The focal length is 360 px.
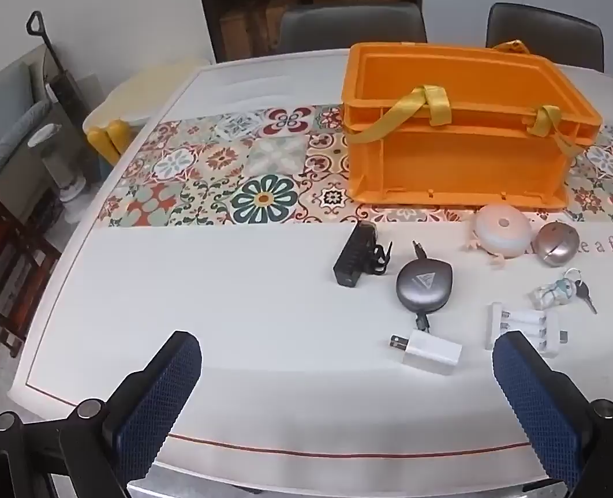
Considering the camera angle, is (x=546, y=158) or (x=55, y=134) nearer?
(x=546, y=158)

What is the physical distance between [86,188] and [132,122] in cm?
71.1

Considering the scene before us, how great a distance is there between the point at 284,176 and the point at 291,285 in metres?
0.18

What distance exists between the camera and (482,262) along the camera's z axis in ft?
1.16

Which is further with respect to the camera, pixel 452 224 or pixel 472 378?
pixel 452 224

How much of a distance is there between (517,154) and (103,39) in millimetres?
2117

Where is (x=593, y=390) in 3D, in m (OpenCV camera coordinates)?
(0.270, 0.143, 0.239)

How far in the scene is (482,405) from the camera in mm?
263

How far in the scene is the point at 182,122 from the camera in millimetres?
653

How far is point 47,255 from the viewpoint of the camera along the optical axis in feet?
3.80

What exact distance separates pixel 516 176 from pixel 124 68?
2.08 metres

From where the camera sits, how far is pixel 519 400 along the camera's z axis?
0.08m

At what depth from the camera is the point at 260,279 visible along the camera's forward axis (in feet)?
1.27

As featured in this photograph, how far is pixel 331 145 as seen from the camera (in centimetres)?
52.1

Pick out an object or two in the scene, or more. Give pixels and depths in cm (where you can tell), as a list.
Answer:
- silver oval case (556, 243): 31.9 cm
- orange crate (458, 165): 36.9 cm
- pink round gadget (501, 230): 33.9 cm
- grey round cable reel (423, 287)
- figurine (561, 292): 28.9 cm
- white battery charger (524, 324)

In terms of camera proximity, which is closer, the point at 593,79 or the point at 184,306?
the point at 184,306

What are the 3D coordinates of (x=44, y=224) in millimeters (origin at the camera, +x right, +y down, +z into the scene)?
(-1567, -121, 1680)

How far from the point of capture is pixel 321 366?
0.32m
